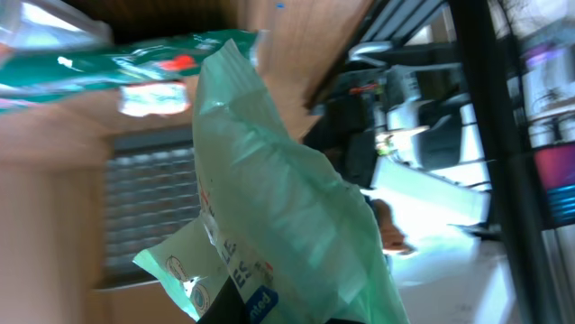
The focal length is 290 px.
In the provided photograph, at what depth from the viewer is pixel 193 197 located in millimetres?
555

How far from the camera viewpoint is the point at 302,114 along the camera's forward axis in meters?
0.64

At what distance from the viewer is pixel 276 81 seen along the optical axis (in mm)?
411

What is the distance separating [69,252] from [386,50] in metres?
1.03

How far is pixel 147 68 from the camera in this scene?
26.2cm

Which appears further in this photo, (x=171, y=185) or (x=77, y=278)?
(x=77, y=278)

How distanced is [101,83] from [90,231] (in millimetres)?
798

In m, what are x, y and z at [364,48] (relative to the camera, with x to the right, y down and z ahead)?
(0.083, -0.123, 0.316)

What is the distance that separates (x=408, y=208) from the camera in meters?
0.42

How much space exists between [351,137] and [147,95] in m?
0.26

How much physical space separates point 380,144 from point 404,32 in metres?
0.15

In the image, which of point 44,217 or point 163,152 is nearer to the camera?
point 163,152

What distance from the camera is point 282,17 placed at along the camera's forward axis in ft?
0.84

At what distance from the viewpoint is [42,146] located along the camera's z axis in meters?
0.56

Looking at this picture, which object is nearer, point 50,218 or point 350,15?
point 350,15

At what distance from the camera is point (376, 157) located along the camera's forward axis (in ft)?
1.31

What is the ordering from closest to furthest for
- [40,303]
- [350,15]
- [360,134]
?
[350,15]
[360,134]
[40,303]

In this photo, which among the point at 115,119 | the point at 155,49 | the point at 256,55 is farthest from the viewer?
the point at 115,119

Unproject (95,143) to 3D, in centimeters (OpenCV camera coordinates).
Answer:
(-39.8, -3.9, 59.8)

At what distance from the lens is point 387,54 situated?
1.091ft

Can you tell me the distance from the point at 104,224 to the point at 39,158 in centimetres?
29.0

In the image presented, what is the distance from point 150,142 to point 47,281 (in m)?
0.60

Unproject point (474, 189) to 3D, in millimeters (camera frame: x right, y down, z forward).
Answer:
(276, 41, 431)
